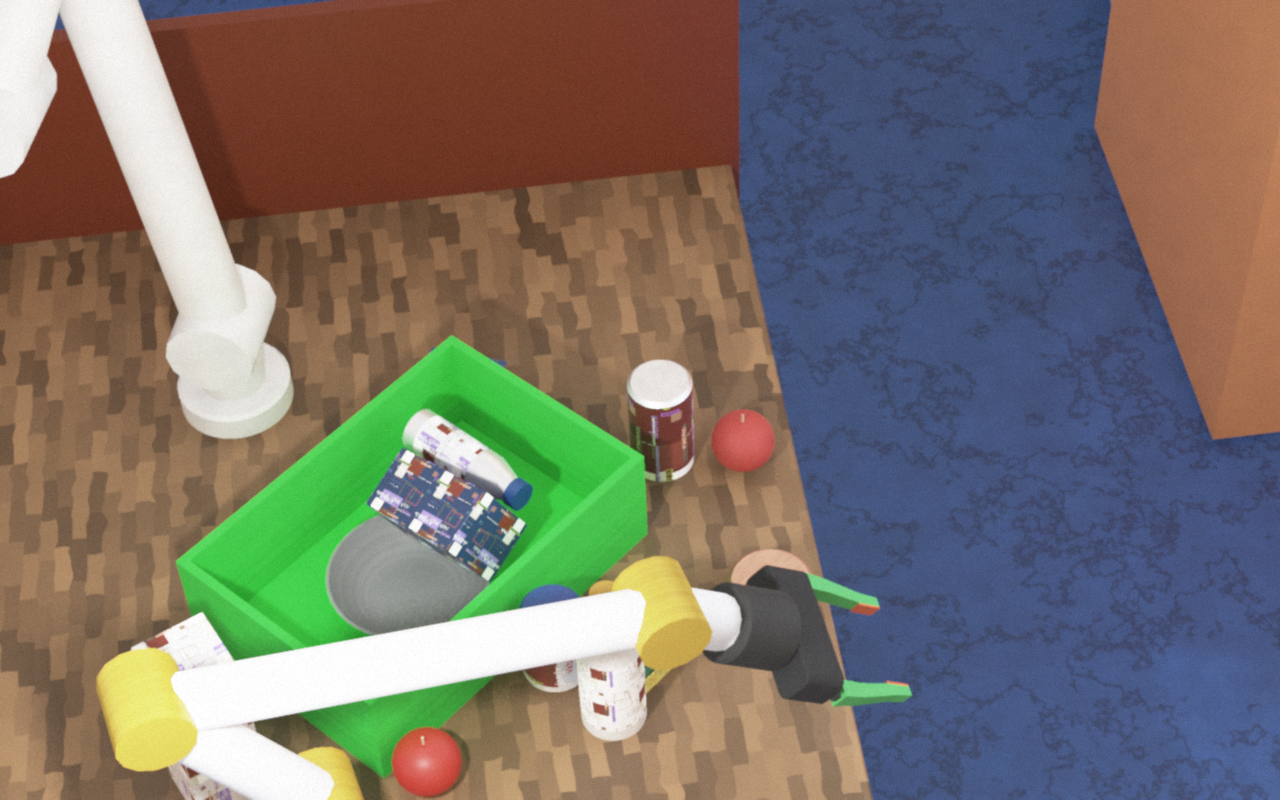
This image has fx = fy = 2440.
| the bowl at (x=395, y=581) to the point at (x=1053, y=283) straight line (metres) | 1.5 |
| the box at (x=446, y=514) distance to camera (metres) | 2.3 |
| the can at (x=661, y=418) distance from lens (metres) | 2.4 |
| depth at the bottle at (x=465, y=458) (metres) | 2.4 |
